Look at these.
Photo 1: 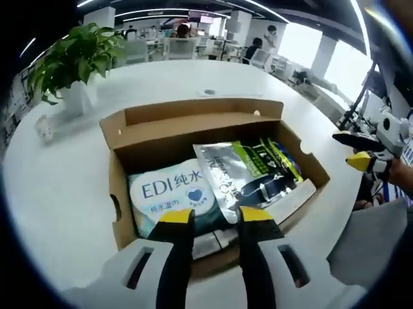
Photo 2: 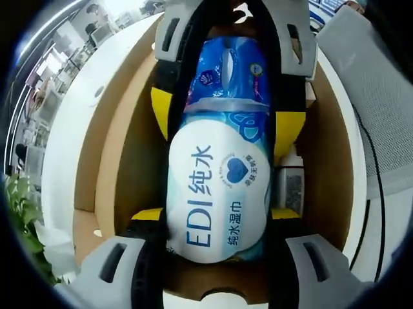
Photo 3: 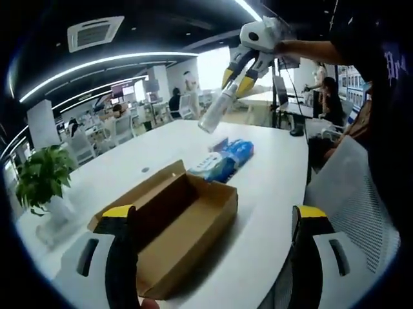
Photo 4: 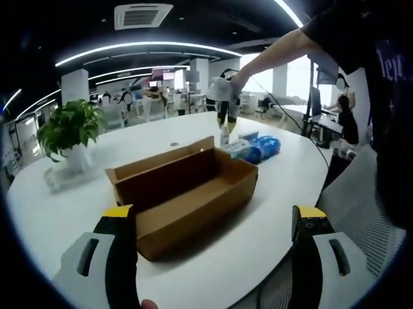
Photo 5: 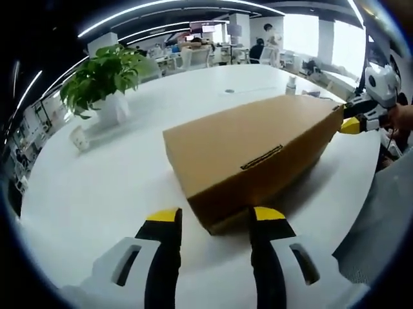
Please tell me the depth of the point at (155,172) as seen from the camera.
0.261 metres
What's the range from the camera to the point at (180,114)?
0.419 metres
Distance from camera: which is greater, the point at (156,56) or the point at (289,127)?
the point at (156,56)
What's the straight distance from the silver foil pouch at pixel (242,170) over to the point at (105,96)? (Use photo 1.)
0.542 metres
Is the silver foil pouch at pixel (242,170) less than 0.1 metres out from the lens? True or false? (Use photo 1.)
false
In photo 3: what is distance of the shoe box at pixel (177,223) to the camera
0.304 metres
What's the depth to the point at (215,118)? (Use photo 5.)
0.200 metres
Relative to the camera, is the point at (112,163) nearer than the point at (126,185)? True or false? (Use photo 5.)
false
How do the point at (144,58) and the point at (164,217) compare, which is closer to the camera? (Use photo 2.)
the point at (164,217)
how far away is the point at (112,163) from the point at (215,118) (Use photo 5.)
0.294 metres
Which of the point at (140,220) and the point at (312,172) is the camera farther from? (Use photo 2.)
the point at (312,172)
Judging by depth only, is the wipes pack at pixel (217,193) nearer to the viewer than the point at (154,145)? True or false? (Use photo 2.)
true
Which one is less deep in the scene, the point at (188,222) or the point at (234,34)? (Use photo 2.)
the point at (188,222)
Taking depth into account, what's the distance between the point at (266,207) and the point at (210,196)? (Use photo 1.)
0.072 metres
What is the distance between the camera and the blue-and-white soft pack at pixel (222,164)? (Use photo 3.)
0.433 metres
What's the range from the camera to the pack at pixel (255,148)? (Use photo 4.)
0.467 metres
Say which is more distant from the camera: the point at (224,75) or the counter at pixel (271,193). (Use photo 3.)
the counter at pixel (271,193)
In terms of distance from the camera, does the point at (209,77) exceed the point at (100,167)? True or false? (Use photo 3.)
true
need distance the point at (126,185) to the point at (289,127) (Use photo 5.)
0.309 metres
